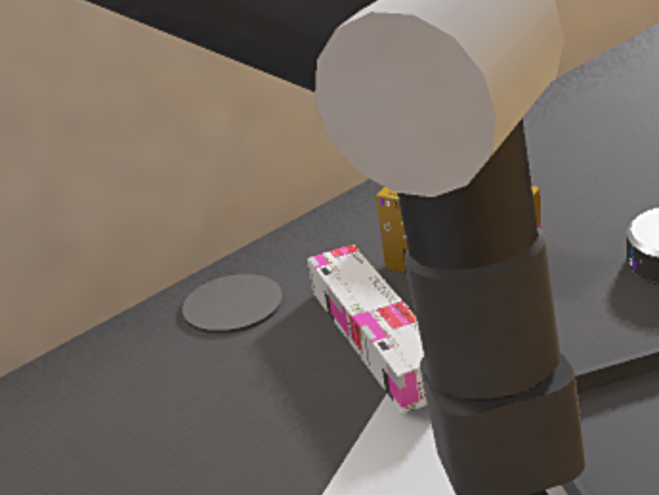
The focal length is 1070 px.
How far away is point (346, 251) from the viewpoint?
0.928 m

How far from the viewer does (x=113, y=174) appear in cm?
101.1

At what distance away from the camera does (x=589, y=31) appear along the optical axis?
143.8cm

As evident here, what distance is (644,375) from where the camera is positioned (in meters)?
0.781

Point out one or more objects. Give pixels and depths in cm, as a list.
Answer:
- coaster (232, 304): 94.2 cm
- box (371, 322): 83.2 cm

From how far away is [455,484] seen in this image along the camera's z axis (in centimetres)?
43.8

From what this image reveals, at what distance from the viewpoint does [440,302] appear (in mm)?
406

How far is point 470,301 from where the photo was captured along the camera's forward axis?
400 mm

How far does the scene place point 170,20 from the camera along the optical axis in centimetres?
40.5
